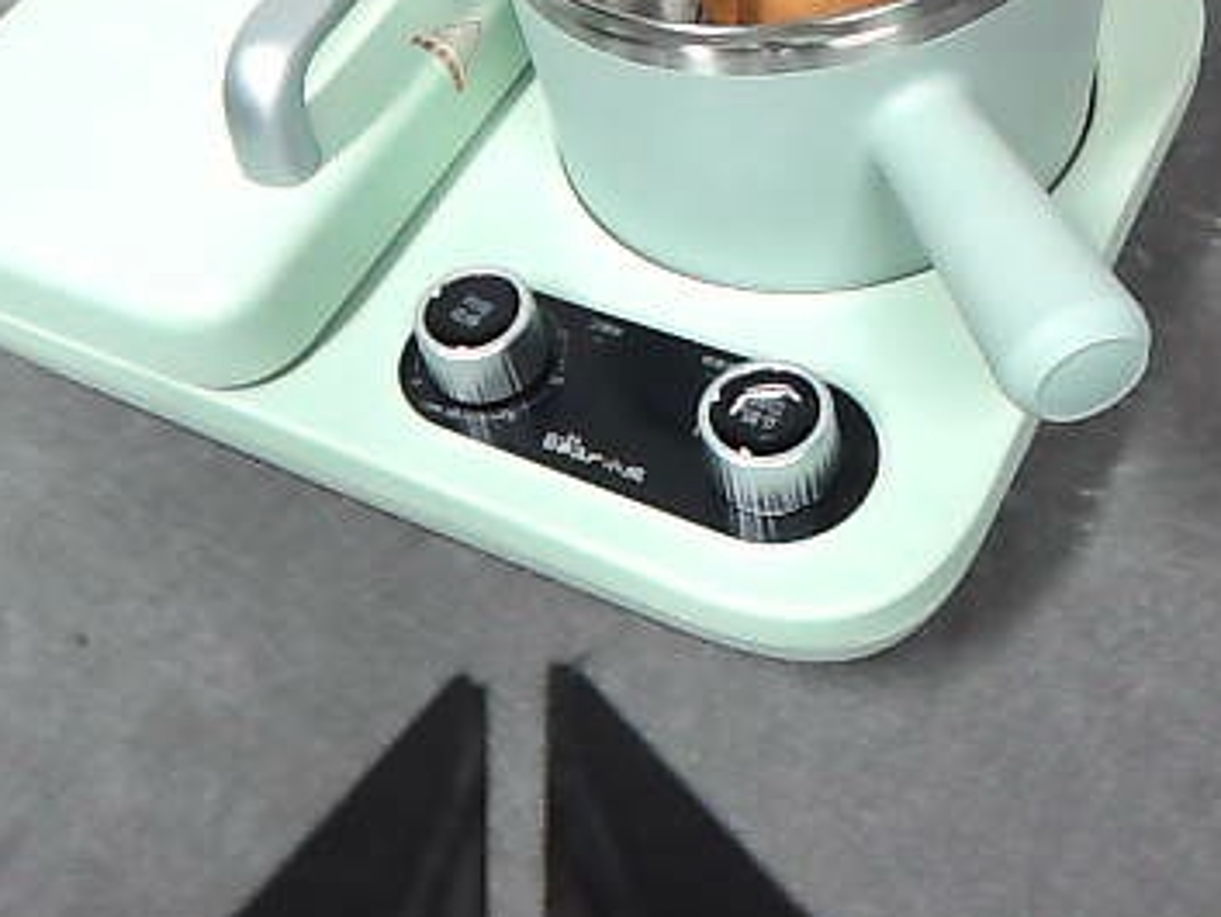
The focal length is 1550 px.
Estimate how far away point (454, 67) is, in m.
0.464
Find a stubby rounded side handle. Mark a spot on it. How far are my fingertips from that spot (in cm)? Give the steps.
Where the fingertips would meet: pixel (521, 726), depth ≈ 12.3 cm
Stubby rounded side handle: pixel (1060, 337), depth ≈ 31.2 cm
Forward = object depth - fingertip depth = 31.2 - 12.3 = 18.9 cm
Right of the fingertips ≈ 10.9 cm
Down from the fingertips ≈ -3.2 cm
Total distance = sqrt(forward^2 + right^2 + down^2) = sqrt(18.9^2 + 10.9^2 + (-3.2)^2) = 22.1 cm
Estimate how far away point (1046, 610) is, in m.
0.404
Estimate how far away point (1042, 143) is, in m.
0.399
